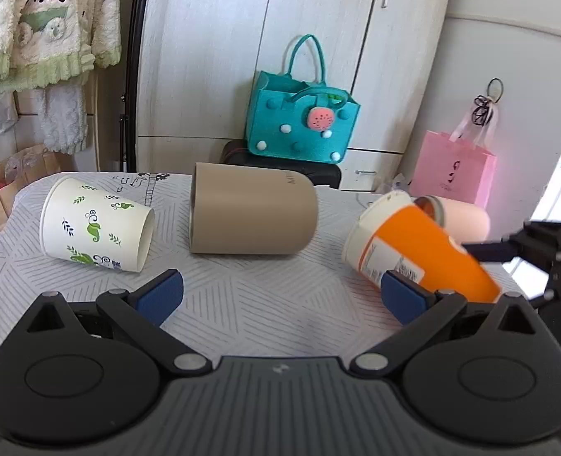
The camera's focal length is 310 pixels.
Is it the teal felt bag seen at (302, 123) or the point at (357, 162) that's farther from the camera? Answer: point at (357, 162)
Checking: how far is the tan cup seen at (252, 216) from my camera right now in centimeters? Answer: 23.1
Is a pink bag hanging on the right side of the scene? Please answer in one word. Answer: Yes
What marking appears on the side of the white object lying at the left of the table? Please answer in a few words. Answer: Green lizard-like designs
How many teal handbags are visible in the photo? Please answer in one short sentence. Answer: There is one teal handbag visible.
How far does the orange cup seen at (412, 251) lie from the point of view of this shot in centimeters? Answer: 20.9
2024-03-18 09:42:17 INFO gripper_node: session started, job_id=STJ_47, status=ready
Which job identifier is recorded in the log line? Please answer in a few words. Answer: STJ_47
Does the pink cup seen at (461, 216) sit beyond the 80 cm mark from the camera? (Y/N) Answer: N
